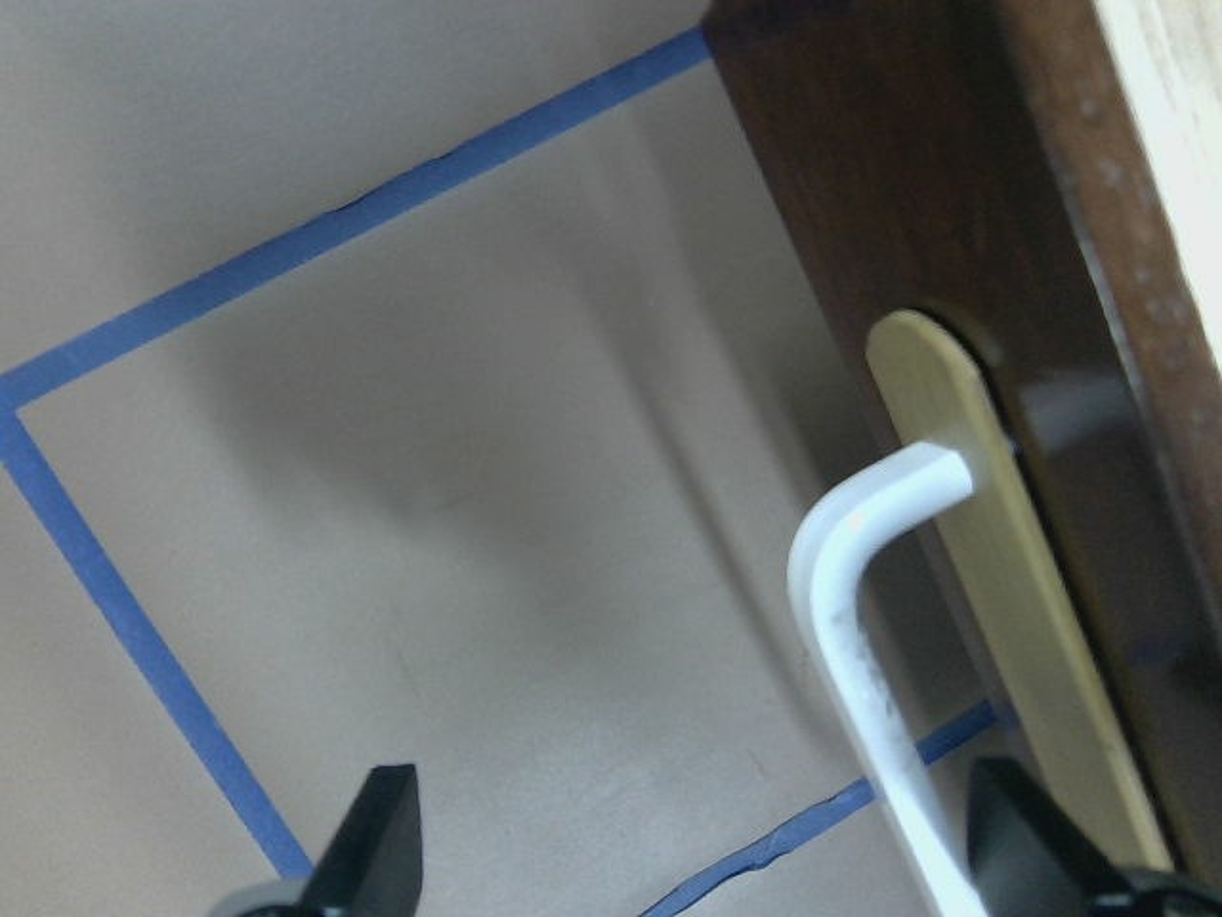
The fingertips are 4.8 inches off the table.
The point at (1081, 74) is 6.7 inches above the table.
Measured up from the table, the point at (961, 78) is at 6.0 inches.
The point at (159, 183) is 0.0 inches above the table.
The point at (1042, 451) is 5.6 inches above the table.
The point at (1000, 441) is 5.3 inches above the table.
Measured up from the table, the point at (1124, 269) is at 6.6 inches.
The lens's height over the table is 10.6 inches.
